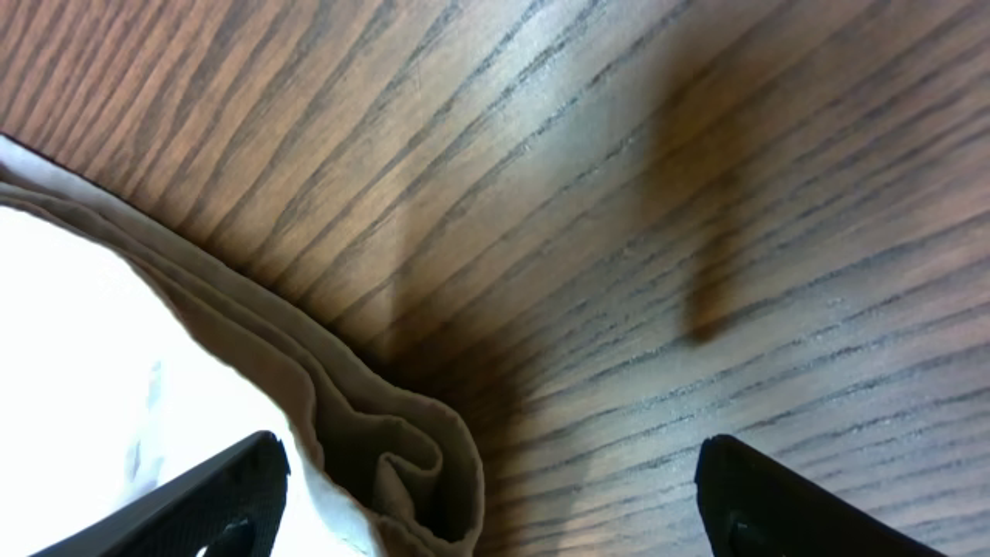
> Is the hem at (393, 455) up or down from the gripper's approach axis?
down
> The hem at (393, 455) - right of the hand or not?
No
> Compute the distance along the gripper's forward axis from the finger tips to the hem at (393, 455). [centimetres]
2.8
